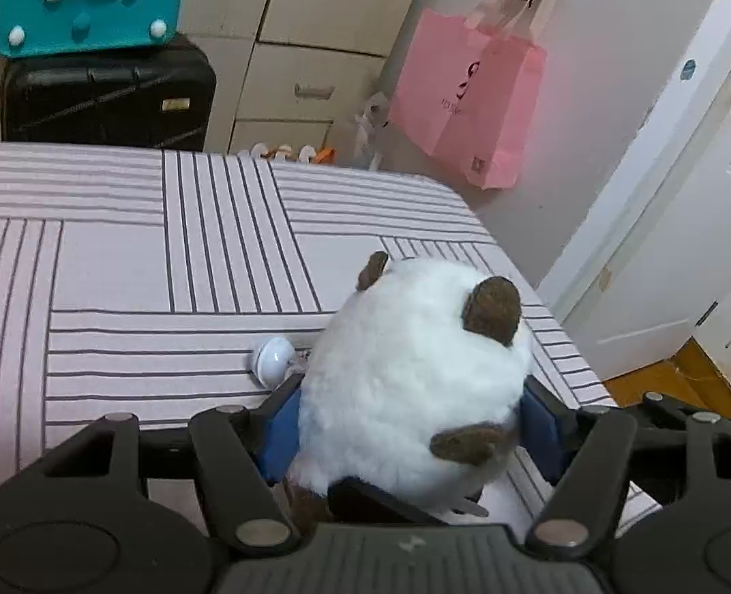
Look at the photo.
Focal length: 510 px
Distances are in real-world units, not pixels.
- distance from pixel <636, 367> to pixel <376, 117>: 104.9 centimeters
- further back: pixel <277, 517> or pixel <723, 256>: pixel <723, 256>
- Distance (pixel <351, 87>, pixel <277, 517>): 116.9 centimeters
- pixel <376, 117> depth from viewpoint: 109.0 centimeters
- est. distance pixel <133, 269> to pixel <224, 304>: 4.6 centimeters
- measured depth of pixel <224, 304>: 22.1 centimeters
